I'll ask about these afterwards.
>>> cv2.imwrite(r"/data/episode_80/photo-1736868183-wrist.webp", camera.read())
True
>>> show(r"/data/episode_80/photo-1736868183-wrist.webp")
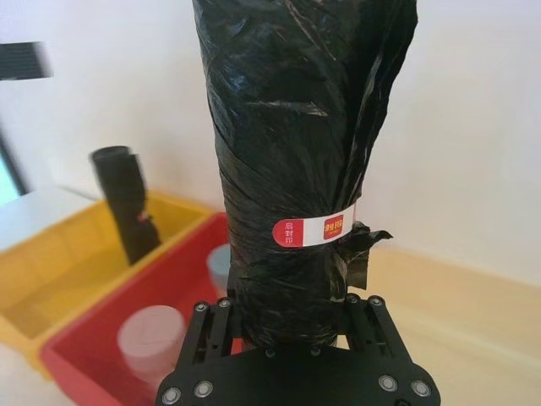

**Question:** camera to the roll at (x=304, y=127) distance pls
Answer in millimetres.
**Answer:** 81

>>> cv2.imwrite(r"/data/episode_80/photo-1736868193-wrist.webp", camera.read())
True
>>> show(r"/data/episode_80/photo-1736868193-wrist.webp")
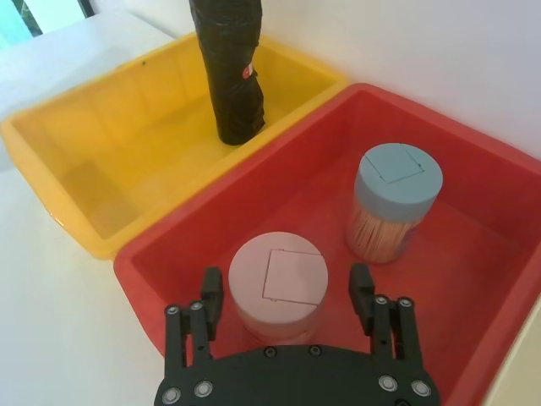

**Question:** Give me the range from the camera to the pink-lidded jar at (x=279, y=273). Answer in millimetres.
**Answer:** 161

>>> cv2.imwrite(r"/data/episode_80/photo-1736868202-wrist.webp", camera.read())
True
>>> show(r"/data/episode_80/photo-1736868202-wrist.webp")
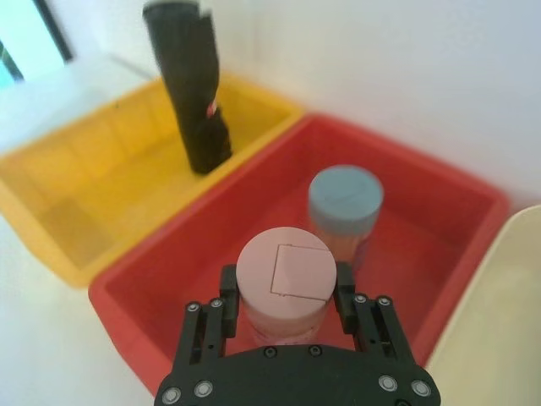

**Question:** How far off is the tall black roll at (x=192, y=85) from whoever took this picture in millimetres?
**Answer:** 277

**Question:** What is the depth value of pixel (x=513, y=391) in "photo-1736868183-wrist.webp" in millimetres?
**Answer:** 282

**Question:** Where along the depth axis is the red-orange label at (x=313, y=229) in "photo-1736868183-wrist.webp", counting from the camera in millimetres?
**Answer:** 99

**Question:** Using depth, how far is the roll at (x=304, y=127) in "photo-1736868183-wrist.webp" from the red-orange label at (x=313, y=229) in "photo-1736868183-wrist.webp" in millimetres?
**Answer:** 32

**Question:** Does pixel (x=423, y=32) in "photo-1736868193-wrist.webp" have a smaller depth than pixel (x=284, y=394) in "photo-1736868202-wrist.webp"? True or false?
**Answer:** False

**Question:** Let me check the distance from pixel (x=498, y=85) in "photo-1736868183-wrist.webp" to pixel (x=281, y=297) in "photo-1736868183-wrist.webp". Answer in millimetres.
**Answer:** 223

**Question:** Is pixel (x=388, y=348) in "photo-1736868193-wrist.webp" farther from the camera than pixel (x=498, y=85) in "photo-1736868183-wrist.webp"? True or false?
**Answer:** False

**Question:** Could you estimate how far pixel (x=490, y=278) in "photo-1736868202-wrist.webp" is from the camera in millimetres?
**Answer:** 247

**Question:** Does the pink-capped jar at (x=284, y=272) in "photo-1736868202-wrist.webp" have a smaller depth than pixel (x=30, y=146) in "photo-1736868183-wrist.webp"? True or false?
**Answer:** True

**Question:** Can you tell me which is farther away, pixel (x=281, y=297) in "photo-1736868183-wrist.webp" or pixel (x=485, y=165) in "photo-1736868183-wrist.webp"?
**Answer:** pixel (x=485, y=165) in "photo-1736868183-wrist.webp"

